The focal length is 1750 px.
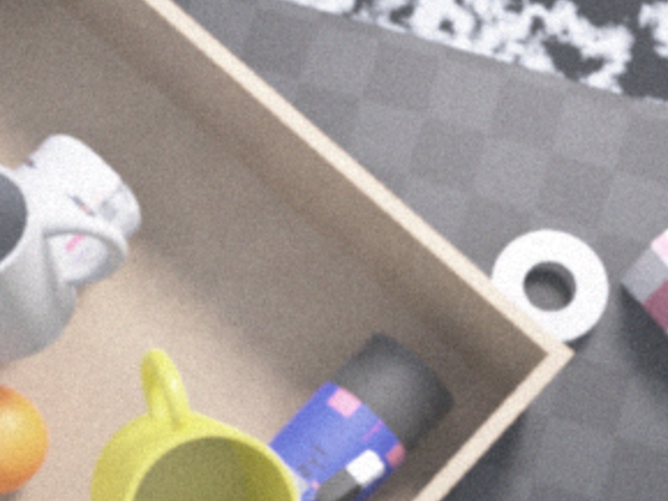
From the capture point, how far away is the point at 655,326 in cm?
102.6

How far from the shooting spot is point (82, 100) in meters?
1.036

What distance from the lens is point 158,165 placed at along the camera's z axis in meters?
1.028

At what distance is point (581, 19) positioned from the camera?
76.26 inches

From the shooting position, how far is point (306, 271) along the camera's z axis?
101.6cm

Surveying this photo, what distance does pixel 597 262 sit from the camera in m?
1.014

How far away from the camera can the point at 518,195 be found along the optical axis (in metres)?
1.043

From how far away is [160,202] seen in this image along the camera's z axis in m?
1.021
